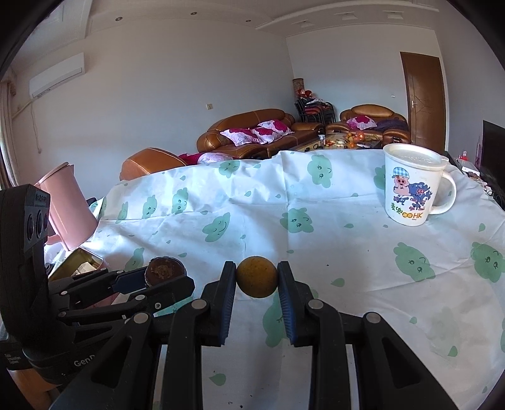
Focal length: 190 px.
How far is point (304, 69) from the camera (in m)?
3.427
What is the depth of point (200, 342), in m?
0.063
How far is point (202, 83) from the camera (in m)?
2.353
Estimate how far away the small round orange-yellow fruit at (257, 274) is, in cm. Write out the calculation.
Physical size ≈ 2.6 cm
Opposite edges: (257, 255), (257, 298)
Size in the image = 298 − 255 = 43 px
Depth = focal length × physical size ÷ size in the image = 190 × 2.6 ÷ 43 = 11.5 cm
